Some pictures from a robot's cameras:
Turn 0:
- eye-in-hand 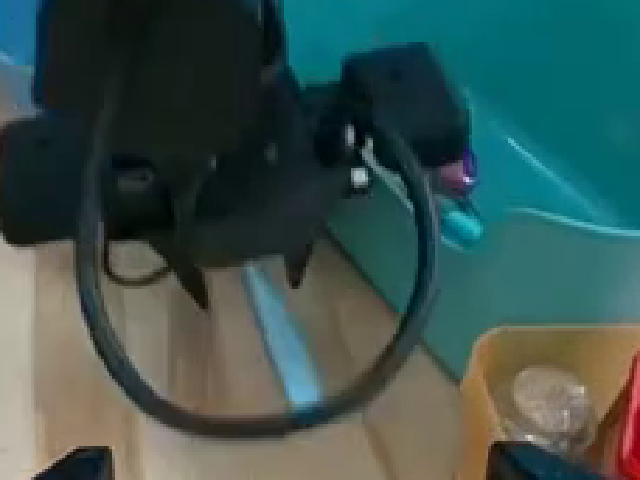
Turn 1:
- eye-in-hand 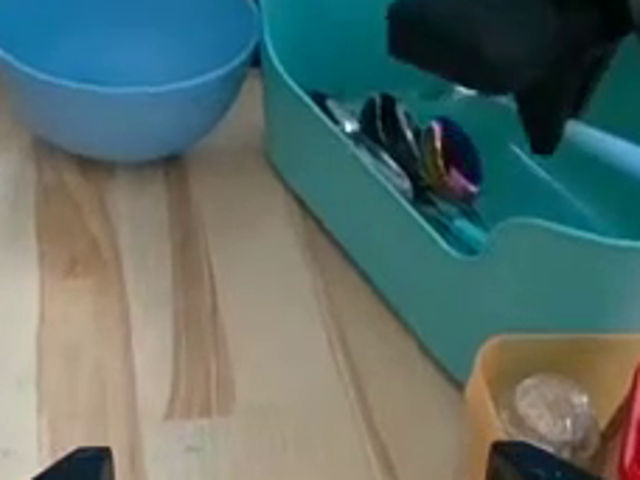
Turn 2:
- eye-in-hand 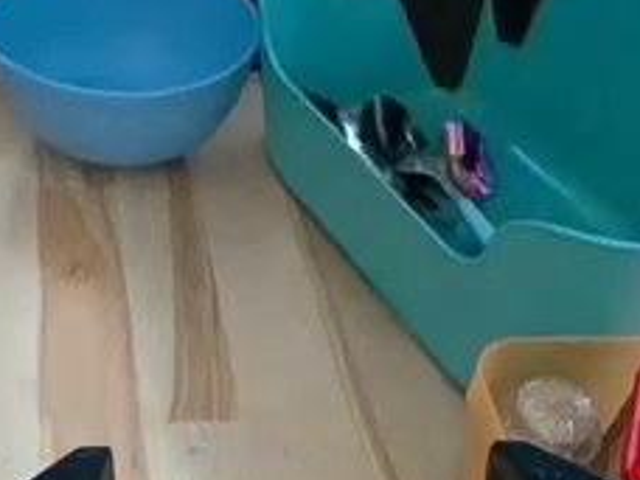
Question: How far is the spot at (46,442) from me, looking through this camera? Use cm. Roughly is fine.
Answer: 37cm

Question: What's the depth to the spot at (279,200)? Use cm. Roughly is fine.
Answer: 51cm

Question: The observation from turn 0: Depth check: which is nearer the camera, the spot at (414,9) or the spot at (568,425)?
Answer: the spot at (568,425)

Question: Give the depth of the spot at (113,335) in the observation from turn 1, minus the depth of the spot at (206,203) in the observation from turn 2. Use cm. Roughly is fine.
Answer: -9cm

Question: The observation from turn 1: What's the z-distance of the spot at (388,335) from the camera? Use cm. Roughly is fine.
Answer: 44cm

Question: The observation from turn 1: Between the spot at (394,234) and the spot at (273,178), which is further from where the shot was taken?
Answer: the spot at (273,178)

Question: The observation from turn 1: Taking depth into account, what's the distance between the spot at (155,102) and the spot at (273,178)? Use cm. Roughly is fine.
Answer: 10cm

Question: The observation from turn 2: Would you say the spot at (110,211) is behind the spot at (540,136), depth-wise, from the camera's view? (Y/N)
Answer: N

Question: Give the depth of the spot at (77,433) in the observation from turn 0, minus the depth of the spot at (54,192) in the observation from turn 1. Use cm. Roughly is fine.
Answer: -12cm

